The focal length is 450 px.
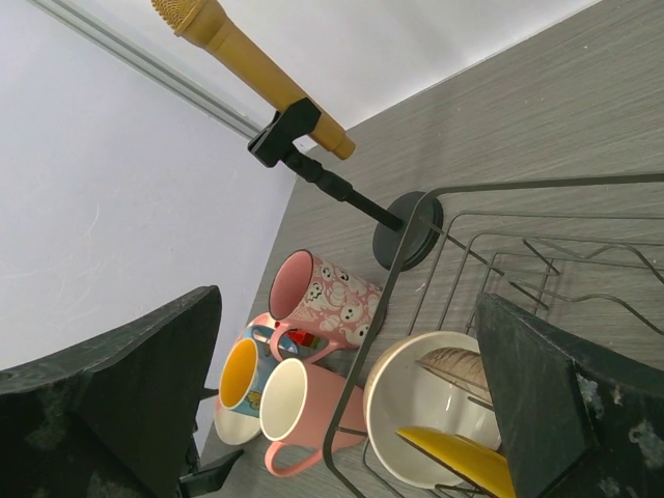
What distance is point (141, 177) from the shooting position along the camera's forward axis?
839mm

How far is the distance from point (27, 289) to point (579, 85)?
815 mm

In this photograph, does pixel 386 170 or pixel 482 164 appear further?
pixel 386 170

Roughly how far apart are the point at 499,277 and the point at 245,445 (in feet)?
1.50

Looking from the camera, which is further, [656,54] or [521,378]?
[656,54]

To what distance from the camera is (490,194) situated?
1.620 ft

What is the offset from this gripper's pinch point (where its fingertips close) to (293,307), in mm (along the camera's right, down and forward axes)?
(-50, 52, 385)

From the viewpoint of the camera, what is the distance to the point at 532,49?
53.9 cm

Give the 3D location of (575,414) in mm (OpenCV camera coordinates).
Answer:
(46, 31, 81)

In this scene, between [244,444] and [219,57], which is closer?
[219,57]

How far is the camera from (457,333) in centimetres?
33.2

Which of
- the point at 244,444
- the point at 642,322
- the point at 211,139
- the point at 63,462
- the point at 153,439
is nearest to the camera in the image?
the point at 63,462

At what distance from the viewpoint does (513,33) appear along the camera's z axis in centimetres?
58.2

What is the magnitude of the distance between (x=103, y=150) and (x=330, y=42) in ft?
1.45

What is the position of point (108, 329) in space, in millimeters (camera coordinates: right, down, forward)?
(-379, 136, 776)

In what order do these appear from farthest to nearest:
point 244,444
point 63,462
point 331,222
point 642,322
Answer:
point 331,222 → point 244,444 → point 642,322 → point 63,462

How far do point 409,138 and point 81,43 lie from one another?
23.90 inches

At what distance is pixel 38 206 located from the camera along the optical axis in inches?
29.11

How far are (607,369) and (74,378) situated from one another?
0.09 metres

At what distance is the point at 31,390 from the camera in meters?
0.07

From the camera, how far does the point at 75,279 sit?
0.76 m

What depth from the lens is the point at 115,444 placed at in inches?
3.47

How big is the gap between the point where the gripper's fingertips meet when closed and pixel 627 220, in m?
0.32

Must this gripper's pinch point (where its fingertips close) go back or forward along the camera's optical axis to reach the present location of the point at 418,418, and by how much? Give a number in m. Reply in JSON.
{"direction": "forward", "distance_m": 0.210}

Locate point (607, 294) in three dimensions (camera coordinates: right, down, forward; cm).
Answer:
(22.0, 3.6, 34.5)

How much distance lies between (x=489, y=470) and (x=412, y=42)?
604 millimetres

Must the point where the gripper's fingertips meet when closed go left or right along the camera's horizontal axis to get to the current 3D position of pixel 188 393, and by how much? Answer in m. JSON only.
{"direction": "left", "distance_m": 0.044}
